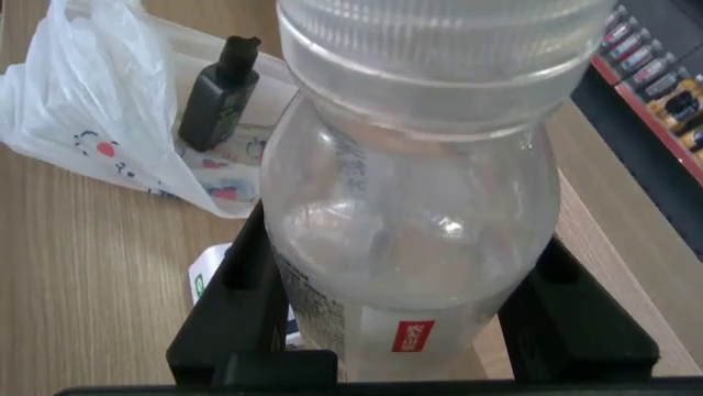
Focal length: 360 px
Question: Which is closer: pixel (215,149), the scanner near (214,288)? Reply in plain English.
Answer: The nearer to the camera, of pixel (215,149) and the scanner near (214,288), is the scanner near (214,288).

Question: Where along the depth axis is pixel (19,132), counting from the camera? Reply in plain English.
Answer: Along the camera's viewing axis, pixel (19,132) is 28.7cm out.

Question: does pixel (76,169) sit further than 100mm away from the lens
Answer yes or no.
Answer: yes

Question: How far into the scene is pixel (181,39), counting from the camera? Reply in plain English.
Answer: Pixel (181,39) is at a depth of 39.5cm.

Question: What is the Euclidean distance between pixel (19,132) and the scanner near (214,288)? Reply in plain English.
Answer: As the crow flies, pixel (19,132) to the scanner near (214,288) is 32.5cm.

